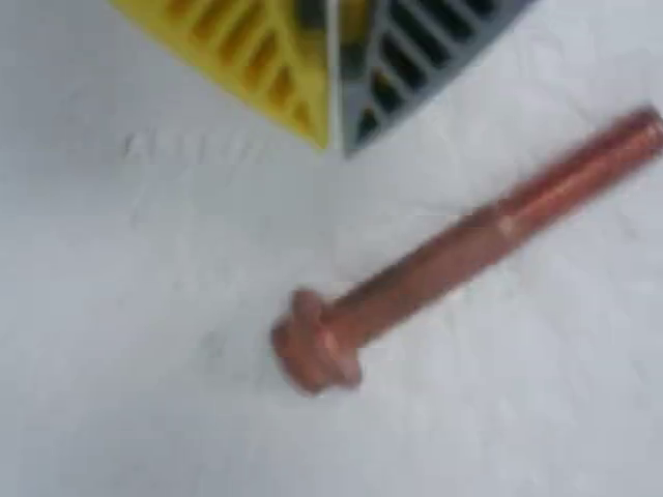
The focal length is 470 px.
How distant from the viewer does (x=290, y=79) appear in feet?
0.31

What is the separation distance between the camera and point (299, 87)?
93 mm

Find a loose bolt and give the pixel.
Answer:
(456, 259)

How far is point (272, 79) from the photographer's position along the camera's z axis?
0.295 feet

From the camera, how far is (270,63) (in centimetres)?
8.8

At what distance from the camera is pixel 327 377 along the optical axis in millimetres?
164

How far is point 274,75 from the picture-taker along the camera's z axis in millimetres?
89
